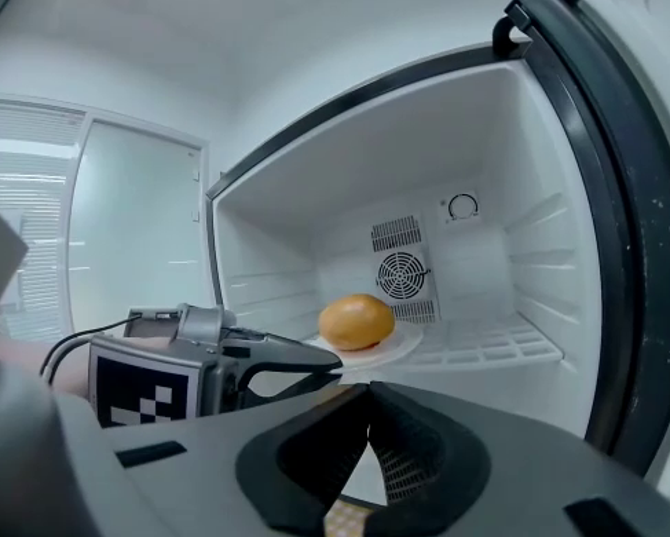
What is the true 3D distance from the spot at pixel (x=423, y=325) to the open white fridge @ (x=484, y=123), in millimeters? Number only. 291
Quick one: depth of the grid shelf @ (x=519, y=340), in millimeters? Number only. 158
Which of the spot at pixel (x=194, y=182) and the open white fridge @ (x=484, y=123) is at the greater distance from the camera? spot at pixel (x=194, y=182)
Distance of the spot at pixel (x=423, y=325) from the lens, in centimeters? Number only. 30.9
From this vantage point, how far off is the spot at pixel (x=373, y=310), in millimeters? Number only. 220
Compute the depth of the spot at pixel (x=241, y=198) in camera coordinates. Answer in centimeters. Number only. 28.2
